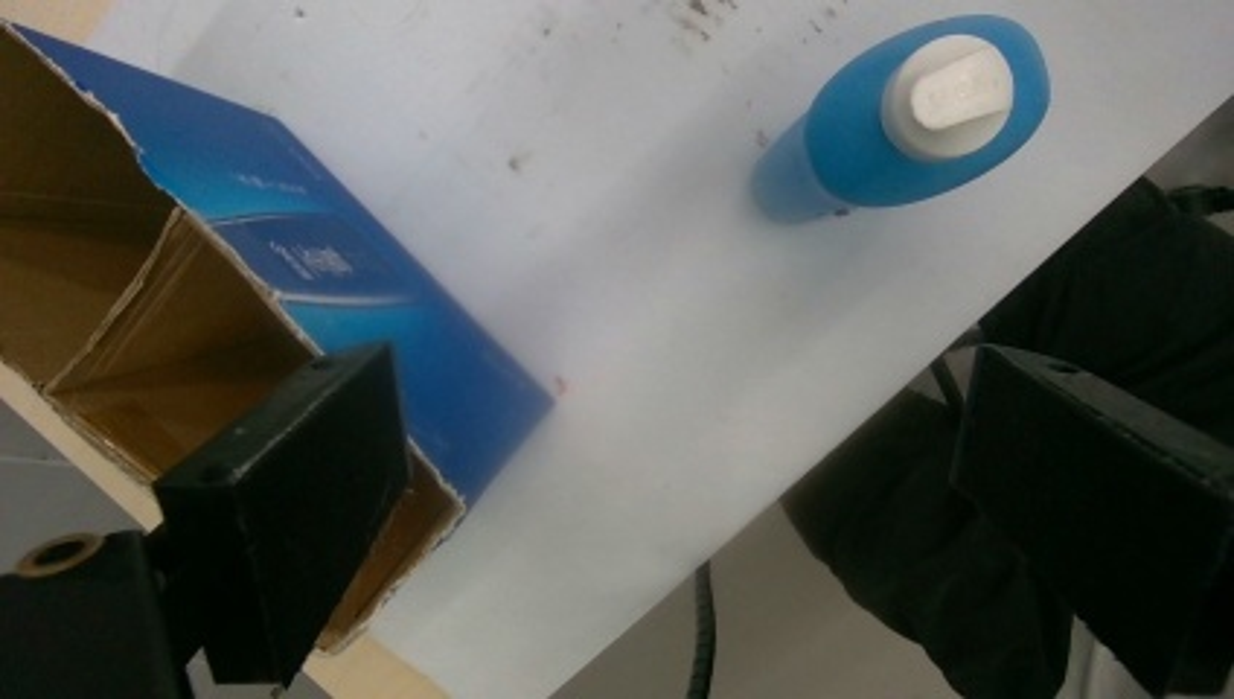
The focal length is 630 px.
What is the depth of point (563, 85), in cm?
36.4
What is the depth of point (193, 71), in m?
0.38
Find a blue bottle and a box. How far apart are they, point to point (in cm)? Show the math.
Blue bottle: pixel (926, 109), depth ≈ 17.2 cm
Box: pixel (202, 269), depth ≈ 27.0 cm
Difference across the image ≈ 26.5 cm
Depth difference = 27.0 - 17.2 = 9.8 cm
Straight-line distance = √(difference across the image² + depth difference²) = √(26.5² + 9.8²) = 28.3 cm
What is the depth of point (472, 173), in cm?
37.8
